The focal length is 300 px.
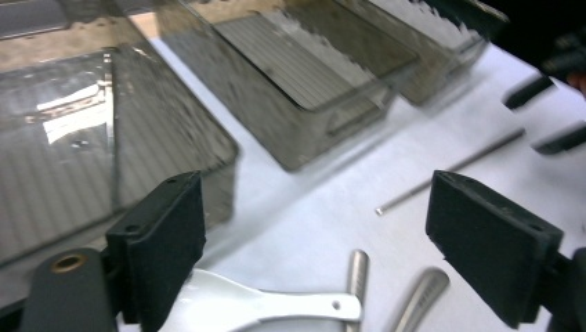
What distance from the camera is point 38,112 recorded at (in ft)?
0.866

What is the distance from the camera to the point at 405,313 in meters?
0.210

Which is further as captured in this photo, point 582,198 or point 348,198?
point 582,198

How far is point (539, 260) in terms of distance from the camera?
0.062 meters

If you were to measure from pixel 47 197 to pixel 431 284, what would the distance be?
0.293 m

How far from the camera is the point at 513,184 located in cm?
30.7

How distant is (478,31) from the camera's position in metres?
0.401

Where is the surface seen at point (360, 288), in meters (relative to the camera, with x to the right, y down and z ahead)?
(0.049, 0.088, 0.217)

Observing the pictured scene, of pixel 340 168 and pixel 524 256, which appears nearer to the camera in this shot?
pixel 524 256

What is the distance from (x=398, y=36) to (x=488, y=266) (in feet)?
1.029

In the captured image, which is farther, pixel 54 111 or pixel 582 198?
pixel 582 198

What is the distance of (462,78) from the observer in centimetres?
41.4

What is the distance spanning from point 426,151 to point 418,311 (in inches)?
6.58

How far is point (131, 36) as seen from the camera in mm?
257

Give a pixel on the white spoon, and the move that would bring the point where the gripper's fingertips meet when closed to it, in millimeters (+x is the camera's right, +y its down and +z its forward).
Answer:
[268,306], offset (-25, 82, 78)

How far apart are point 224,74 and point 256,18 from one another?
0.629 feet

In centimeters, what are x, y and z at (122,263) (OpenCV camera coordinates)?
(-3.6, 2.1, 6.3)

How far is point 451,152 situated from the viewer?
0.322 meters
